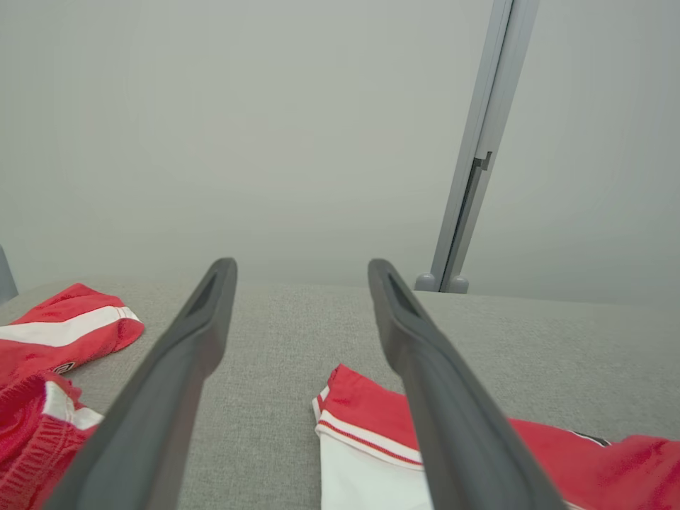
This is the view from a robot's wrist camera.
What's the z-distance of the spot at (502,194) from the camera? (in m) approx. 0.687m
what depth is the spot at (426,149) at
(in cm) approx. 64.1cm
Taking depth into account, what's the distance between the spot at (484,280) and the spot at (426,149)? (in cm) approx. 32.2cm
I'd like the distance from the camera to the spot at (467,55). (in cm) approx. 57.5cm
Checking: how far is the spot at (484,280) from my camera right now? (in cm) approx. 77.5cm
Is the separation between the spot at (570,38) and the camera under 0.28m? nope
